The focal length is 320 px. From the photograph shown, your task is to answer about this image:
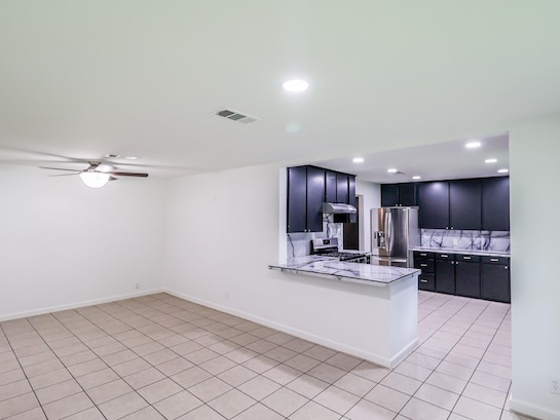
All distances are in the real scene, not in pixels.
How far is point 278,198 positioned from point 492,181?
4.50 meters

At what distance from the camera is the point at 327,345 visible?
401cm

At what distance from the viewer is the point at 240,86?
6.54 ft

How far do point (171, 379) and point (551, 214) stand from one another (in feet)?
12.2

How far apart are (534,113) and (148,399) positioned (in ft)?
13.2

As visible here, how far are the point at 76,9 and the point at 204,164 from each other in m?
3.67

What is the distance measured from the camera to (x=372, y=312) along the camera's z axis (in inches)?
143

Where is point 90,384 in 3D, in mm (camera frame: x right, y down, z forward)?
(-1864, 1724, 3153)

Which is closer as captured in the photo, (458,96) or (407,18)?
(407,18)

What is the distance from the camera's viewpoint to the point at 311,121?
270cm

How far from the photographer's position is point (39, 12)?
1.28m

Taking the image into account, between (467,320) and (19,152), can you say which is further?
(467,320)

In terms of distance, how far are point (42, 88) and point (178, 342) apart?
331 centimetres

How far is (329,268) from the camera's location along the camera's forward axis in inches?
169

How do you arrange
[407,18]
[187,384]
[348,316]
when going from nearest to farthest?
[407,18]
[187,384]
[348,316]

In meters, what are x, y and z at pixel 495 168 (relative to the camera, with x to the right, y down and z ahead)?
(3.65, -0.69, 5.32)

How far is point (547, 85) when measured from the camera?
1926 millimetres

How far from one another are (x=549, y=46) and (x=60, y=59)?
7.89ft

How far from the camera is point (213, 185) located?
5788 millimetres

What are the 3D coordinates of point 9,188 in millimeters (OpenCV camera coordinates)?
(-4290, -341, 5118)

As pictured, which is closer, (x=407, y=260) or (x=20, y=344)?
(x=20, y=344)

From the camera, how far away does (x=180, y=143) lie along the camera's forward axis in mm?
3489

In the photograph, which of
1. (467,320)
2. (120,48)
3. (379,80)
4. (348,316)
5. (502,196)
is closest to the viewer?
(120,48)
